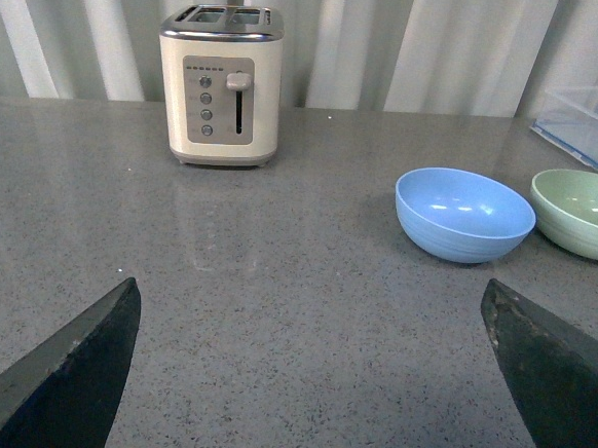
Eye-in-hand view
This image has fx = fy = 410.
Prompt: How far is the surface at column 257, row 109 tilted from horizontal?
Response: around 84 degrees

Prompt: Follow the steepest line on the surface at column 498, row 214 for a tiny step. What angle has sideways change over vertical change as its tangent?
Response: around 26 degrees

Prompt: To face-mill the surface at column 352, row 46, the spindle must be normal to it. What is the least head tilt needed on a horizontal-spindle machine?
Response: around 5 degrees

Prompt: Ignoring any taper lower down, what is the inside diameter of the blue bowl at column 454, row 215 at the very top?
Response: around 12.6cm

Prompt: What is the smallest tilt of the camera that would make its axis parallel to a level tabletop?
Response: around 34 degrees

